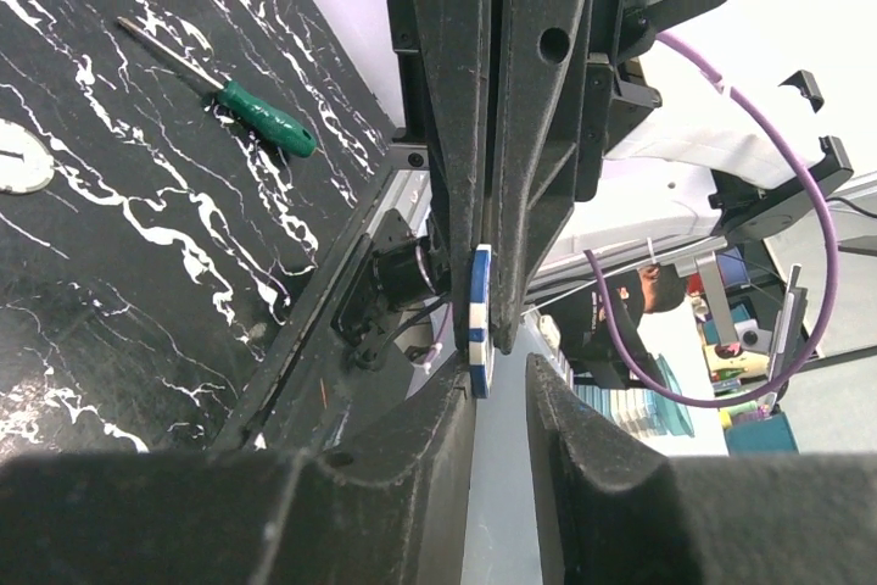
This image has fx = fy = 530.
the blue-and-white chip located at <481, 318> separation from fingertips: 2.9 centimetres
